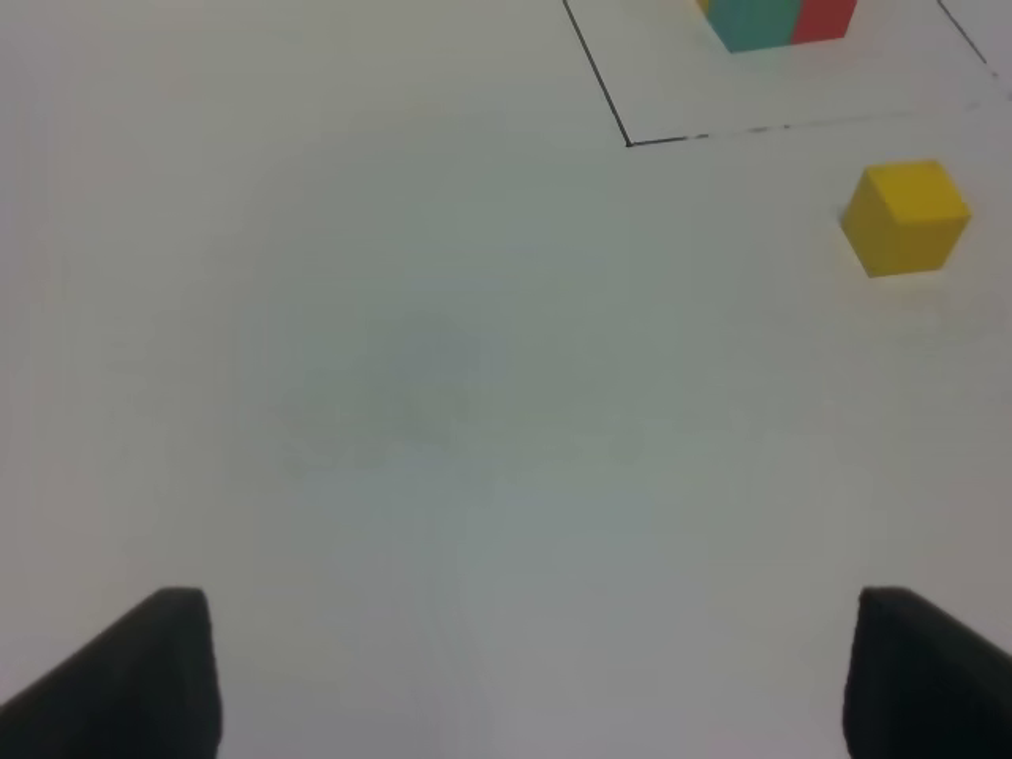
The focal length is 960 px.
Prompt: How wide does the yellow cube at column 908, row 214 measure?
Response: 6.2 cm

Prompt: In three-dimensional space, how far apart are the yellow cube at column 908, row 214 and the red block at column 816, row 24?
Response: 19.0 cm

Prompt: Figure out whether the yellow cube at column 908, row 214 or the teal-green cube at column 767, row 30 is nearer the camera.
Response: the yellow cube

